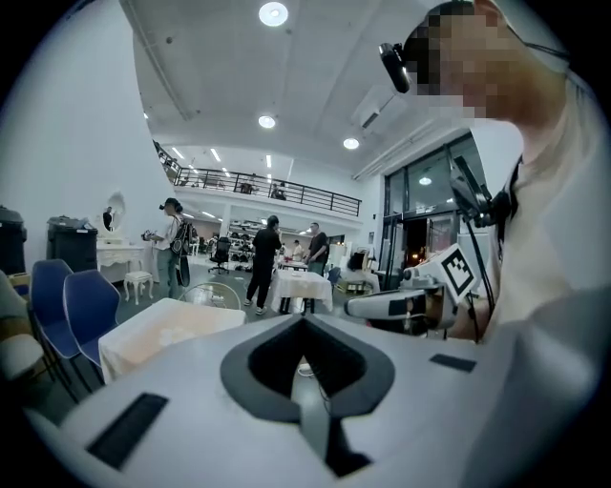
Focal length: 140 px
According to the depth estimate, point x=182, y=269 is 1.7 m from the camera.
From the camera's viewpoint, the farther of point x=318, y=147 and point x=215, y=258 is point x=318, y=147.
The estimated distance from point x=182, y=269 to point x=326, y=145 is 5.8 m.
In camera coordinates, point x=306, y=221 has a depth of 5.5 m.
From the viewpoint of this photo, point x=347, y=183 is 5.7 m away.
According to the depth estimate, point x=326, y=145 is 4.8 m from the camera.
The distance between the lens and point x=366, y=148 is 4.6 m.
